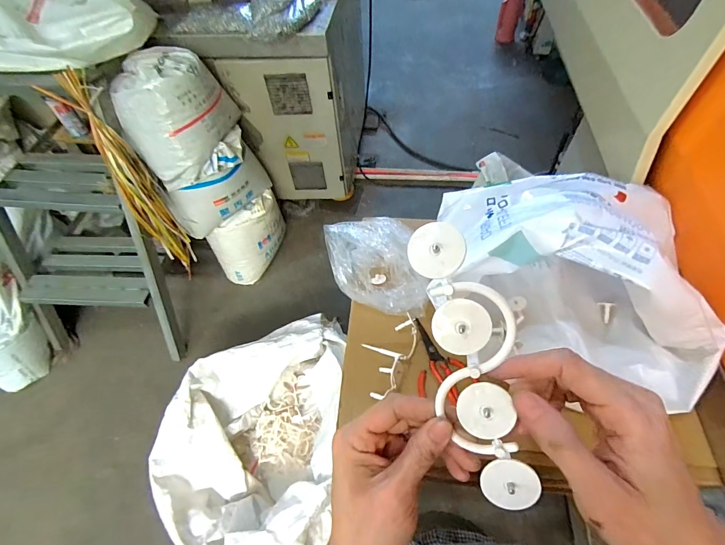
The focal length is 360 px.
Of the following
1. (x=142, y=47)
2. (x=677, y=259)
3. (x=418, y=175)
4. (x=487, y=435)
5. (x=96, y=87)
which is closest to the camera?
(x=487, y=435)

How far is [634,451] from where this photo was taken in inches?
6.78

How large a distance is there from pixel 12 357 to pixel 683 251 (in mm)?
1836

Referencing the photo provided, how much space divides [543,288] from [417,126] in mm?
1643

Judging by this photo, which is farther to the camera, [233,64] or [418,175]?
[418,175]

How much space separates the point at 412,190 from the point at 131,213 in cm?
121.5

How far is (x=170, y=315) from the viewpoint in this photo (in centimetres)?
126.0

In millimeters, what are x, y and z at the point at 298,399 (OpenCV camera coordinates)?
(-227, 451, 1283)

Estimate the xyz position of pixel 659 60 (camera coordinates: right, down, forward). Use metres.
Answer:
(0.471, -0.337, 0.574)

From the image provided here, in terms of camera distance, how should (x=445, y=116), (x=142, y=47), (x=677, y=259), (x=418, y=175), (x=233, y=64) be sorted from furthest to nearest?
(x=445, y=116)
(x=418, y=175)
(x=233, y=64)
(x=142, y=47)
(x=677, y=259)

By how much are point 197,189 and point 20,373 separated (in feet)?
2.88

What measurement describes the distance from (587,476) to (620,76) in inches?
30.69

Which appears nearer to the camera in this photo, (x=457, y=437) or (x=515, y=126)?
(x=457, y=437)

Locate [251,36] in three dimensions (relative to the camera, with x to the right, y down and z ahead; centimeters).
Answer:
(-33.0, -69.9, 107.0)

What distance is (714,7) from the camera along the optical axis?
484 millimetres

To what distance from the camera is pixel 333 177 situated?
4.948ft

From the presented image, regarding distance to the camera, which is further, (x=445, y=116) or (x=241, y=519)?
(x=445, y=116)

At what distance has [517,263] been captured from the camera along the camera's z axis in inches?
20.41

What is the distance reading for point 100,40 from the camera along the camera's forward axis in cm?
95.6

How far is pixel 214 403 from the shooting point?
3.823 ft

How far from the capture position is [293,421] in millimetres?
1206

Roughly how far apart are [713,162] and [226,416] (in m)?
1.32

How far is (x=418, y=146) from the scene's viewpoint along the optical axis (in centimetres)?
196.5
